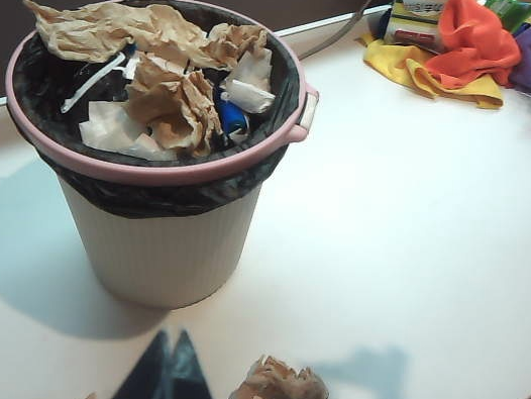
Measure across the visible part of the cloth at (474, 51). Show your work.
Real span ≈ 14.8 cm
Edge pixels: (461, 87), (490, 11)
Span in pixels = √((490 − 461)² + (87 − 11)²) = 81 px
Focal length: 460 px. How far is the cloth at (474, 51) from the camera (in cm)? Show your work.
Distance = focal length × real span / span in pixels = 460 × 14.8 / 81 = 84.0 cm
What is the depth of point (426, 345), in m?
0.507
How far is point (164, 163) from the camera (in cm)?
31.9
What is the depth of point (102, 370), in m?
0.469
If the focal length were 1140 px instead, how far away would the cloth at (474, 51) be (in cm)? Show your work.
Distance = focal length × real span / span in pixels = 1140 × 14.8 / 81 = 208.3 cm
